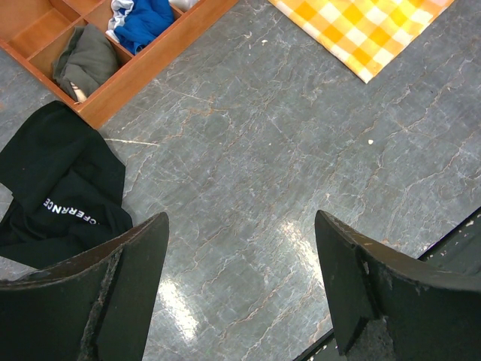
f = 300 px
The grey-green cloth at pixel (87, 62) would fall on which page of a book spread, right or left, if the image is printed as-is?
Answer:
left
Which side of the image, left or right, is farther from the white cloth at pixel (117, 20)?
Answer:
right
